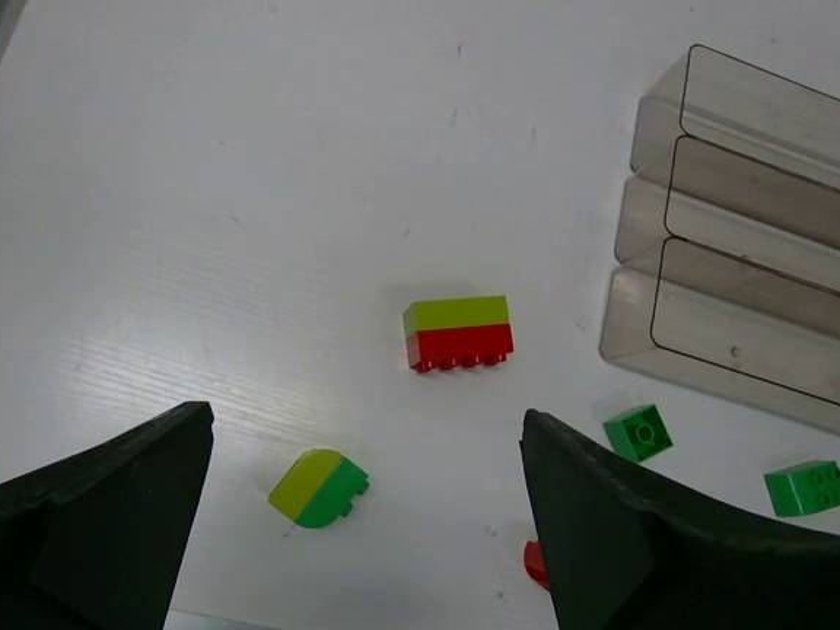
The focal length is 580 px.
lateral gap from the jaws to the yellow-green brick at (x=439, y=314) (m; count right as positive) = 0.038
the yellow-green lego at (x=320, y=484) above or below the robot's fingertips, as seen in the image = below
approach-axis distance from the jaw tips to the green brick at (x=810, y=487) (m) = 0.107
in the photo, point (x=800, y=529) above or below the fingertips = below
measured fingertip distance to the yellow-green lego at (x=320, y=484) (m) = 0.196
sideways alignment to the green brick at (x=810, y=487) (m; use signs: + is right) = 0.312
